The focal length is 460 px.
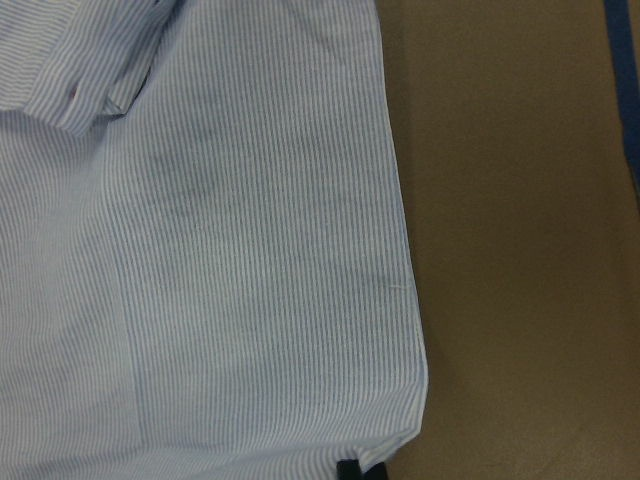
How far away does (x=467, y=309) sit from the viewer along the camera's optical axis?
0.224m

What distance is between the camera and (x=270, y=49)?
0.748 feet

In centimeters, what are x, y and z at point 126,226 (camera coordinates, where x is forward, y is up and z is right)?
(23.7, 0.6, -10.0)

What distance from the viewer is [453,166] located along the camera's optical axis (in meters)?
0.221

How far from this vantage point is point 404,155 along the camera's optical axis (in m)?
0.224

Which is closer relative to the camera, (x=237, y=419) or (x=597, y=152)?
(x=597, y=152)

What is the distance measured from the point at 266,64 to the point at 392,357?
15.7 cm

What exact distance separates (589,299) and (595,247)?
2.4 cm

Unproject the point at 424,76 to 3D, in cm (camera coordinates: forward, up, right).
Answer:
(22.1, 7.7, 4.9)

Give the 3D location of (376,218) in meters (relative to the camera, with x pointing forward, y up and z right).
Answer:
(0.225, 0.010, 0.027)

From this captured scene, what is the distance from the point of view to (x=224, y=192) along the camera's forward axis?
233 millimetres

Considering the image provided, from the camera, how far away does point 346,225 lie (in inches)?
8.93

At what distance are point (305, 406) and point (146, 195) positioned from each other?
0.134m

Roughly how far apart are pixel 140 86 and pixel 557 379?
0.252 m

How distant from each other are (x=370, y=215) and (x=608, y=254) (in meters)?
0.111

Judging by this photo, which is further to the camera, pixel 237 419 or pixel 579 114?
pixel 237 419

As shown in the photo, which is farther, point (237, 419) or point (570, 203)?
point (237, 419)

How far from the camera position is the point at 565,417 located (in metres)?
0.220

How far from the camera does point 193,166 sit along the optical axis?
233 mm

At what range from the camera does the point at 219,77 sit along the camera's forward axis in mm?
229

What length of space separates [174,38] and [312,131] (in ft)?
0.277
